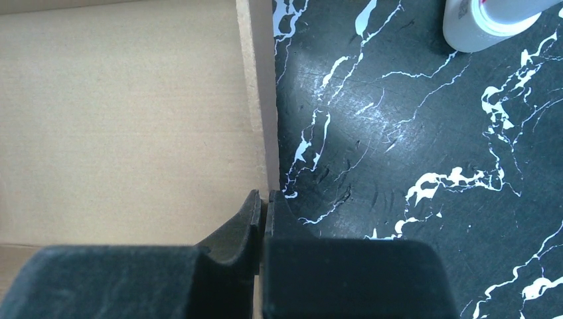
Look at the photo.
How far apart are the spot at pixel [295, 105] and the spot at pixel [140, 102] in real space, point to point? Approximately 105 mm
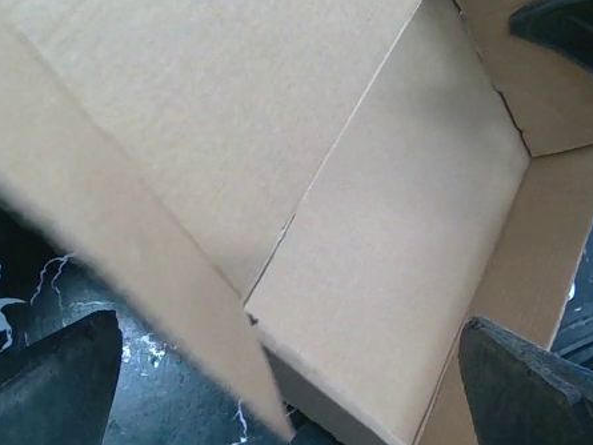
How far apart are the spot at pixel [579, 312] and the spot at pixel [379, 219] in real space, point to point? Approximately 267 mm
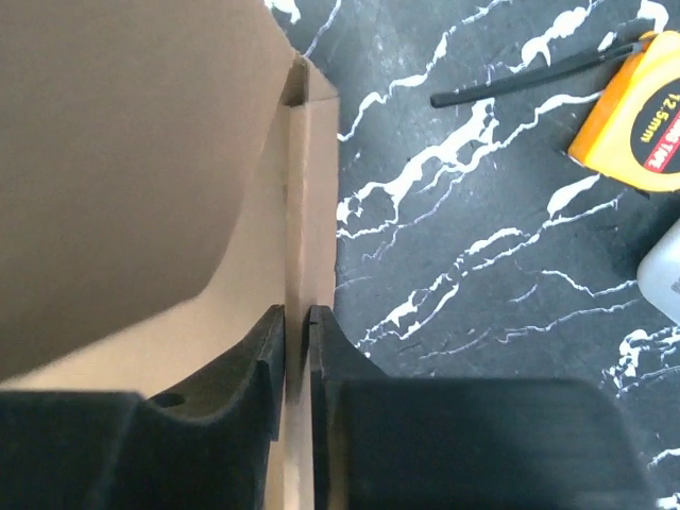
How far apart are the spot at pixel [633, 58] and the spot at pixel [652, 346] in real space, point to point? Approximately 160 mm
